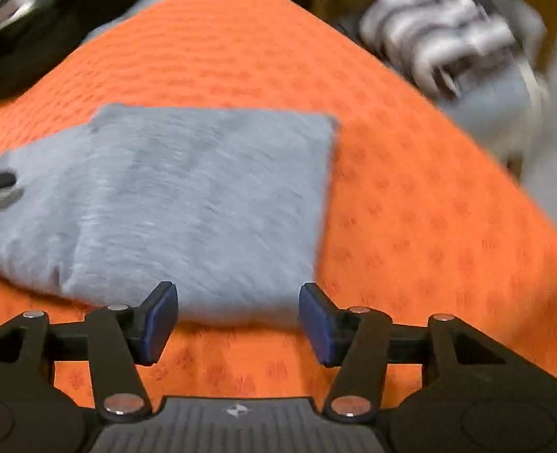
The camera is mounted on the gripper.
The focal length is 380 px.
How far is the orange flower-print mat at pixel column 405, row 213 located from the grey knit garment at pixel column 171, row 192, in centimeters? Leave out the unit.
13
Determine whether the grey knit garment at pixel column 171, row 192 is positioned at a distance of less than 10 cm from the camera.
Nope.
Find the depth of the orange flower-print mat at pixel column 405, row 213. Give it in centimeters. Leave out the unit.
21
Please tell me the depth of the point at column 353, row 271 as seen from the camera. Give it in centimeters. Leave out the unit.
20
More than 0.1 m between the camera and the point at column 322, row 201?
Yep.
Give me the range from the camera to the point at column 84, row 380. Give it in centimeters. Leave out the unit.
19
